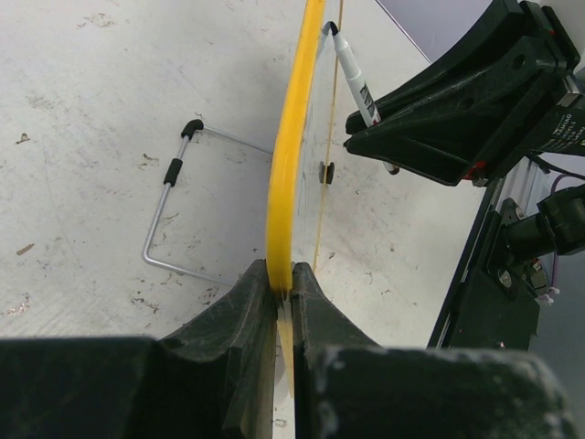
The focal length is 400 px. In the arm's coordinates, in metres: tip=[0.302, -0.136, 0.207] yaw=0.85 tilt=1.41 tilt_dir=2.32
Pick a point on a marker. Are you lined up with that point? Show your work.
Marker: at (354, 75)
Spot straight below the gripper: (153, 351)
Gap right in the picture ~ 0.045 m
Gap up in the picture ~ 0.132 m
Picture right, in the arm's axes = (cos(yaw), sin(yaw)) = (cos(0.85), sin(0.85)) = (0.660, 0.751)
Picture up, in the arm's axes = (-sin(yaw), cos(yaw)) = (-0.751, 0.660)
Move = gap right * picture right + gap up * picture up = 0.045 * (0.660, 0.751) + 0.132 * (-0.751, 0.660) = (-0.069, 0.121) m
New position = tip + move = (0.302, -0.136) + (-0.069, 0.121) = (0.233, -0.015) m
Distance to move = sqrt((-0.069)**2 + 0.121**2) = 0.139 m
Lined up (within 0.02 m)? 0.139 >= 0.02, so no
